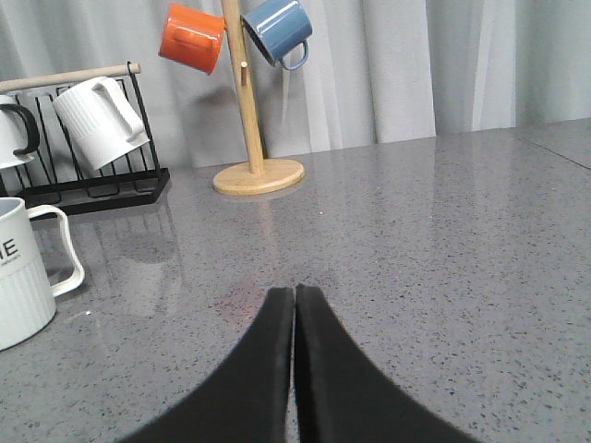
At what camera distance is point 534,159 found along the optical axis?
22.74 inches

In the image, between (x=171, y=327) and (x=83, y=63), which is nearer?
(x=171, y=327)

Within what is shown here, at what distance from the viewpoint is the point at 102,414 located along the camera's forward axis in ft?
0.84

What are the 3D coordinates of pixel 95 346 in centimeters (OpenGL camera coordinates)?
(-13.7, -9.4, -31.9)

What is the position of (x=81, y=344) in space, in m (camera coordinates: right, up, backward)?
(-0.148, -0.094, -0.323)

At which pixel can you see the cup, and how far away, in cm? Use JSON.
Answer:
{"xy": [23, 272], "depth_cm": 33.2}

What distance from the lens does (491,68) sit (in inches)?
26.94

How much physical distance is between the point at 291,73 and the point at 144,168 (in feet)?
0.92

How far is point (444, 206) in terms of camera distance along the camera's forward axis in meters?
0.48

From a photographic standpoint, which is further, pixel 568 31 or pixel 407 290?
pixel 568 31

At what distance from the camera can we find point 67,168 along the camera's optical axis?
2.344 ft

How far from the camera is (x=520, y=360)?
260mm

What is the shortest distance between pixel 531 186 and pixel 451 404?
34.1 cm

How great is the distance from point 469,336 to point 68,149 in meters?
0.64

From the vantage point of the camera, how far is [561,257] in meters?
0.36

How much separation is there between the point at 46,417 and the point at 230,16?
1.532 feet

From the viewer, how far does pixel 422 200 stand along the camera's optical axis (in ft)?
1.64

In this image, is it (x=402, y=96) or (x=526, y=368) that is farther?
(x=402, y=96)
